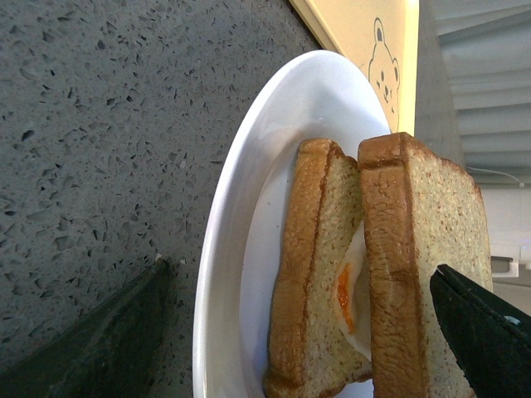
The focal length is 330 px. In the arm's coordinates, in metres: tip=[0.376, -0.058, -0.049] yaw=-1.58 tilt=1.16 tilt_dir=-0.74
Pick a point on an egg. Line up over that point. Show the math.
Egg: at (348, 291)
Where the gripper would land: (204, 271)
Error right in the image ≈ 0.062 m
Error up in the image ≈ -0.007 m
Image right, in the arm's axes = (cos(yaw), sin(yaw)) = (cos(-1.58), sin(-1.58)) = (-0.009, -1.000)
Image up, in the arm's axes = (-sin(yaw), cos(yaw)) = (1.000, -0.009)
Move = error right × image right + error up × image up = 0.062 × (-0.009, -1.000) + (-0.007) × (1.000, -0.009) = (-0.008, -0.062) m
Target = tip + move = (0.376, -0.058) + (-0.008, -0.062) = (0.368, -0.120) m
Distance to move = √((-0.008)² + (-0.062)²) = 0.063 m
Lined up already (within 0.02 m)? 0.063 ≥ 0.02, so no
